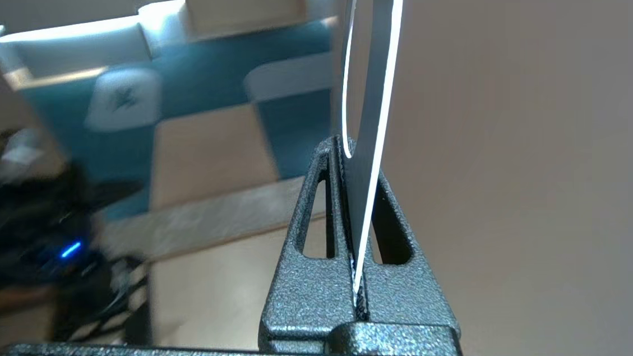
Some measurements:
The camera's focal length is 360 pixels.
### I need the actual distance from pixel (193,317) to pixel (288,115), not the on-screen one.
approximately 114.9 centimetres

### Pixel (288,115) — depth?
approximately 194.1 centimetres

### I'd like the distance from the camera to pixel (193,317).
approximately 111.5 centimetres

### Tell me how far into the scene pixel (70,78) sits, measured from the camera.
approximately 250.6 centimetres

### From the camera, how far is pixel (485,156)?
approximately 43.4 centimetres

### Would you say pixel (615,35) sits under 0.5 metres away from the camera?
yep

